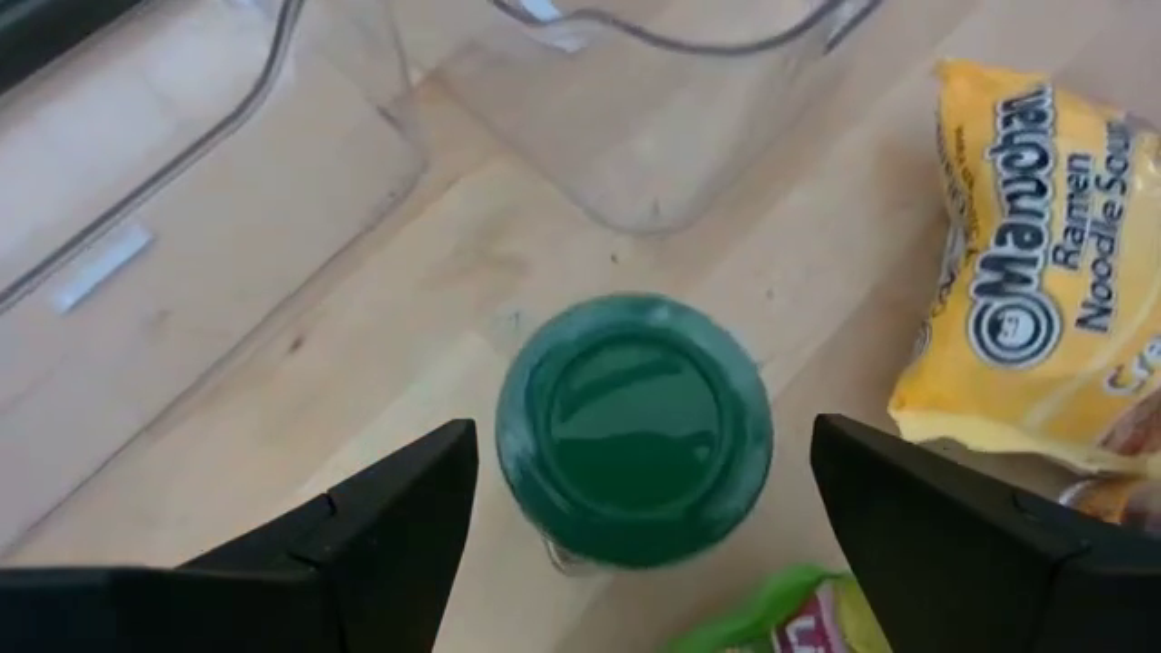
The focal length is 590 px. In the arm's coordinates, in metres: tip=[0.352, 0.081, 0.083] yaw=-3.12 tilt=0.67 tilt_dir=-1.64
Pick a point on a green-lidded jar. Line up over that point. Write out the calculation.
Green-lidded jar: pixel (634, 430)
Spot straight below the gripper: (639, 434)
Gap right in the image ~ -0.004 m
Gap up in the image ~ -0.002 m
Image right, in the arm's axes = (cos(yaw), sin(yaw)) = (cos(-3.12), sin(-3.12)) = (-1.000, -0.022)
Image up, in the arm's axes = (-sin(yaw), cos(yaw)) = (0.022, -1.000)
Move = gap right * image right + gap up * image up = -0.004 * (-1.000, -0.022) + (-0.002) * (0.022, -1.000) = (0.004, 0.002) m
Target = tip + move = (0.352, 0.081) + (0.004, 0.002) = (0.356, 0.083) m
Length of the move = sqrt(0.004**2 + 0.002**2) = 0.004 m
Lined up before moving (within 0.02 m)? 0.004 < 0.02, so yes
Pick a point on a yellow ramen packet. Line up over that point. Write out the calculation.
Yellow ramen packet: pixel (1043, 272)
Spot straight below the gripper: (639, 434)
Gap right in the image ~ 0.123 m
Gap up in the image ~ 0.051 m
Image right, in the arm's axes = (cos(yaw), sin(yaw)) = (cos(-3.12), sin(-3.12)) = (-1.000, -0.022)
Image up, in the arm's axes = (-sin(yaw), cos(yaw)) = (0.022, -1.000)
Move = gap right * image right + gap up * image up = 0.123 * (-1.000, -0.022) + 0.051 * (0.022, -1.000) = (-0.122, -0.054) m
Target = tip + move = (0.352, 0.081) + (-0.122, -0.054) = (0.230, 0.027) m
Length of the move = sqrt((-0.122)**2 + (-0.054)**2) = 0.133 m
Lined up before moving (within 0.02 m)? 0.133 >= 0.02, so no
